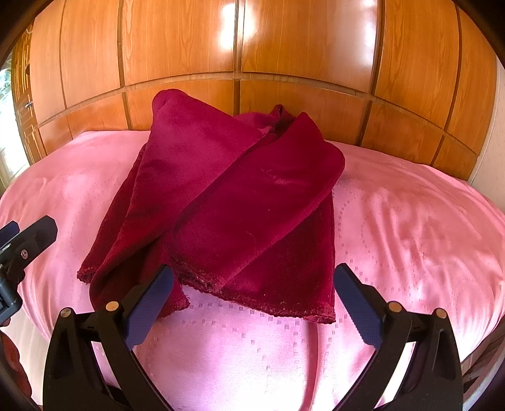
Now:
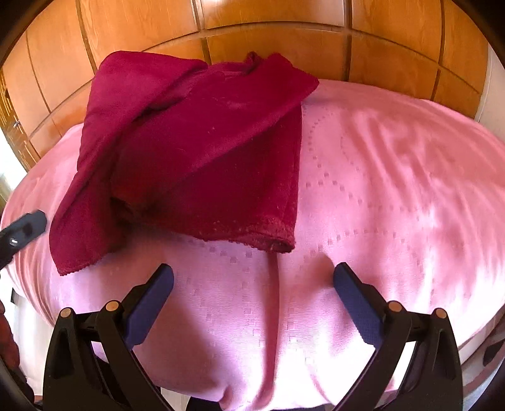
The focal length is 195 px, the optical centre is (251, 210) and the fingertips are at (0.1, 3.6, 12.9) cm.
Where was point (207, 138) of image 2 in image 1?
[266, 222]
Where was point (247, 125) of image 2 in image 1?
[296, 211]
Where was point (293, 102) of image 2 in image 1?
[329, 187]
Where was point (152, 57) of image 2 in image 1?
[216, 116]
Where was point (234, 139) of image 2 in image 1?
[288, 227]
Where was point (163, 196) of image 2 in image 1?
[234, 276]
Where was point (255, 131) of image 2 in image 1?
[302, 219]
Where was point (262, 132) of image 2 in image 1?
[306, 218]
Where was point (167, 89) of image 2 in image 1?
[232, 163]
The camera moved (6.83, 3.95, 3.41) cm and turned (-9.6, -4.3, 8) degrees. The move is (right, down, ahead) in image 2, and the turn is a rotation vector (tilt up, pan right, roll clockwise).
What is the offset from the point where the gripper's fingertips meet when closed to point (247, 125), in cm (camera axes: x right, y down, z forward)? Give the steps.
In image 1: (296, 211)
Lens distortion: small
Corrected for the turn = (296, 211) rotated by (9.6, 4.3, -8) degrees = (310, 170)
Shift in x = 310 - 247 = 63 px
Pixels from centre = 310 - 251 = 59 px
Depth = (focal length · move right - pixels from centre · move ahead) / shift = (195 · 6.83 - 59 · 3.41) / 63 = (1331.85 - 201.19) / 63 = 1130.66 / 63 = 17.9 cm
Right of the camera ≈ -0.4 cm
Down from the camera ≈ -8.3 cm
From the fingertips = (right, down, depth) - fingertips = (-0.4, -8.3, 17.9) - (0.1, 3.6, 12.9) = (-0.5, -11.9, 5.0) cm
Between the fingers? no
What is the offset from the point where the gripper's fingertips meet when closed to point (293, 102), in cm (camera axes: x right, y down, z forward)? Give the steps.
In image 1: (329, 187)
Lens distortion: significant, but it mostly cancels in the depth
Corrected for the turn = (329, 187) rotated by (9.6, 4.3, -8) degrees = (343, 139)
Shift in x = 343 - 293 = 50 px
Pixels from centre = 343 - 251 = 92 px
Depth = (focal length · move right - pixels from centre · move ahead) / shift = (195 · 6.83 - 92 · 3.41) / 50 = (1331.85 - 313.72) / 50 = 1018.13 / 50 = 20.4 cm
Right of the camera ≈ 5.0 cm
Down from the camera ≈ -12.8 cm
From the fingertips = (right, down, depth) - fingertips = (5.0, -12.8, 20.4) - (0.1, 3.6, 12.9) = (4.9, -16.4, 7.5) cm
Between the fingers? no
